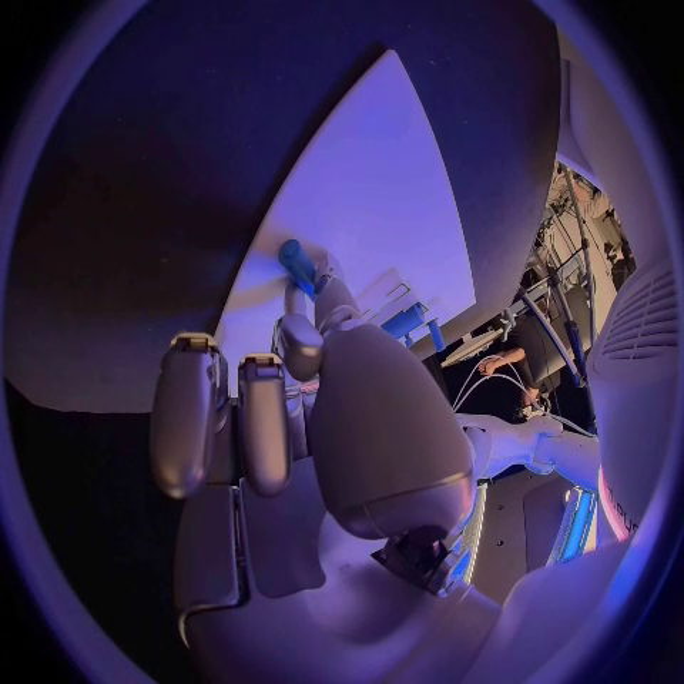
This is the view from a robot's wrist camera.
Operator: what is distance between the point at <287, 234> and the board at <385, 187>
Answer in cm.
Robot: About 6cm.
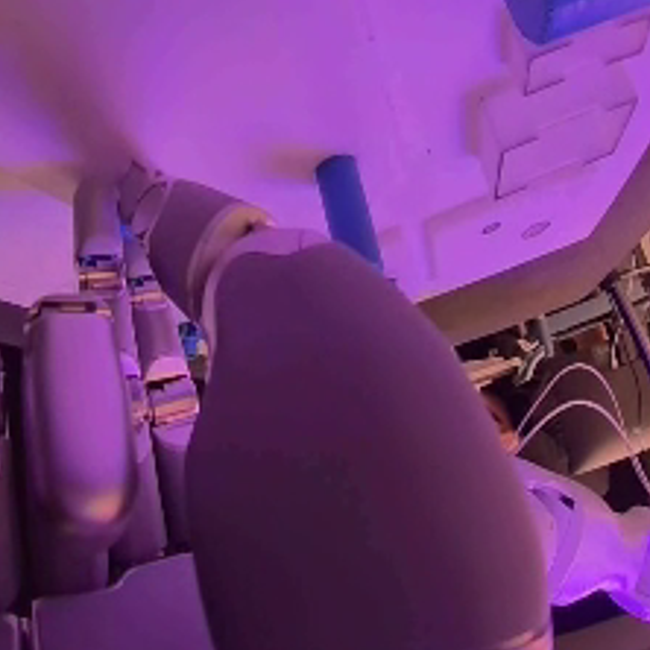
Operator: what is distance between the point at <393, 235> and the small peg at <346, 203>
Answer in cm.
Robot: About 11cm.
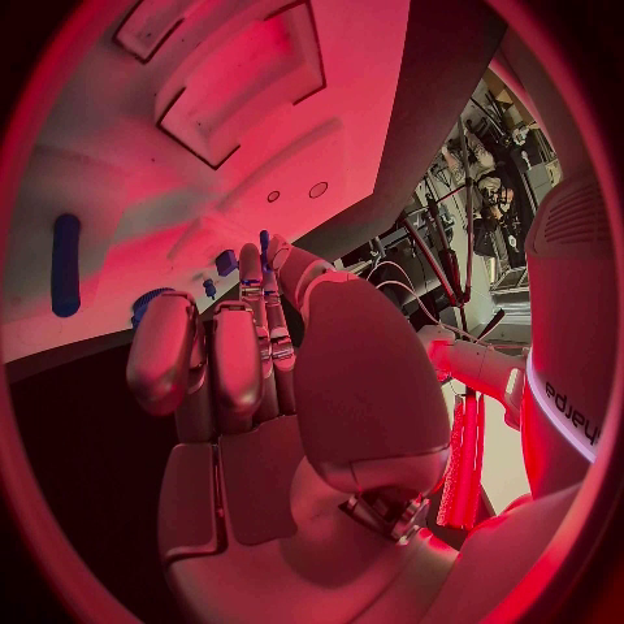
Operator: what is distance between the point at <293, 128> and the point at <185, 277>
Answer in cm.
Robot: About 19cm.
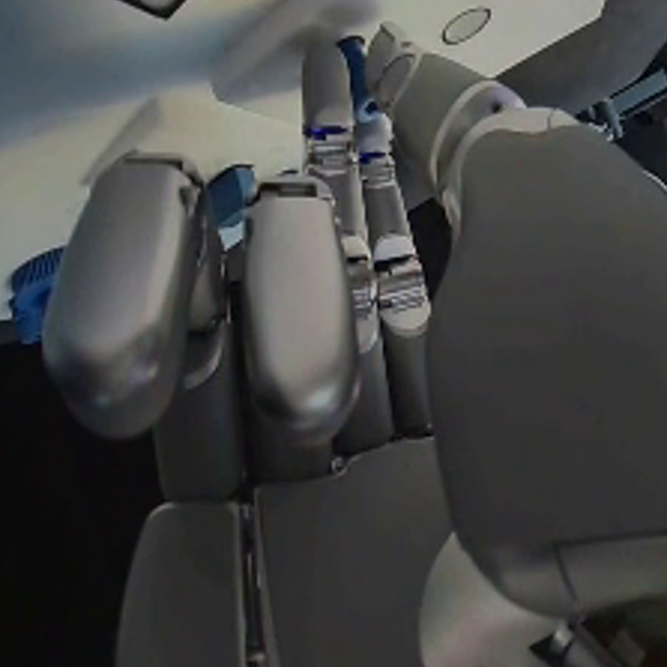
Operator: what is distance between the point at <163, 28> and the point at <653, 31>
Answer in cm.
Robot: About 41cm.
